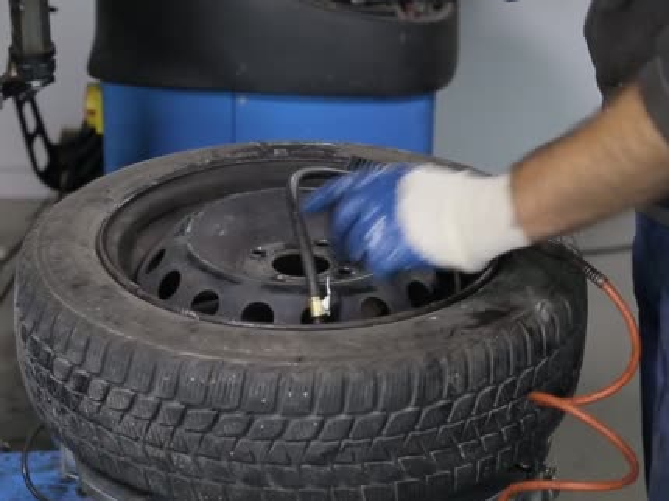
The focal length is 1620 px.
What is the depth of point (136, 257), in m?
1.771
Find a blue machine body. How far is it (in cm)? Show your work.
Position in the image: (254, 120)
Opposite edges: (105, 123), (431, 120)
Size in pixels = √((431 − 105)² + (123 − 120)²) = 326 px
True size ≈ 47.7 cm
Distance = focal length × true size / size in pixels = 1620 × 47.7 / 326 = 237.0 cm
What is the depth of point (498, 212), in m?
1.544
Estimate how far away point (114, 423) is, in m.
1.517
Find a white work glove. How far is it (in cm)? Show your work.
Position in the image: (420, 218)
Opposite edges: (305, 209), (517, 224)
Size in pixels = √((517 − 305)² + (224 − 209)²) = 213 px
True size ≈ 21.1 cm
Distance = focal length × true size / size in pixels = 1620 × 21.1 / 213 = 160.5 cm
